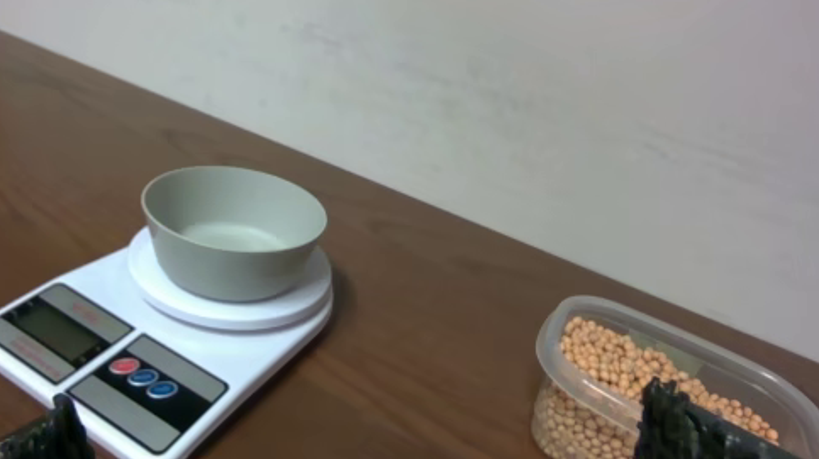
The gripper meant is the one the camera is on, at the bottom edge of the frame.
TCP to the scale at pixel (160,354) along tool axis: 0.195 m
left or right from the fingertips to the scale: left
the bowl at pixel (234,222) lateral offset from jaws: left by 0.091 m
remaining end effector advance to the bowl at pixel (234,222): 0.316 m
